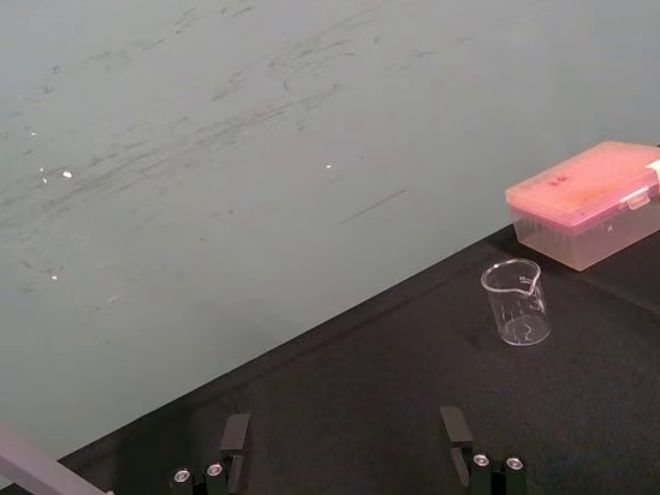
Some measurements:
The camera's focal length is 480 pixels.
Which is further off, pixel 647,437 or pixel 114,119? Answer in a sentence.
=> Of the pair pixel 647,437 and pixel 114,119, the one farther out is pixel 114,119.
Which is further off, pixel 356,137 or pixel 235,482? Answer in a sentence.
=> Of the pair pixel 356,137 and pixel 235,482, the one farther out is pixel 356,137.
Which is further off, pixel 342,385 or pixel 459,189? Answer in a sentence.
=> Of the pair pixel 342,385 and pixel 459,189, the one farther out is pixel 459,189.
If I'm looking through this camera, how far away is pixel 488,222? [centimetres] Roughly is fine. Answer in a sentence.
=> The image puts pixel 488,222 at a depth of 77 cm.
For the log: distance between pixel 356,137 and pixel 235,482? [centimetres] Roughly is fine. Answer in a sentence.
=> Pixel 356,137 and pixel 235,482 sit about 58 cm from each other.
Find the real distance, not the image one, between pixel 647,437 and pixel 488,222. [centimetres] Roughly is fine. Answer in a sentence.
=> The Euclidean distance from pixel 647,437 to pixel 488,222 measures 56 cm.
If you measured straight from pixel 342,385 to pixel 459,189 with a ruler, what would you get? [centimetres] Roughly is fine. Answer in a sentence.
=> As the crow flies, pixel 342,385 to pixel 459,189 is 45 cm.
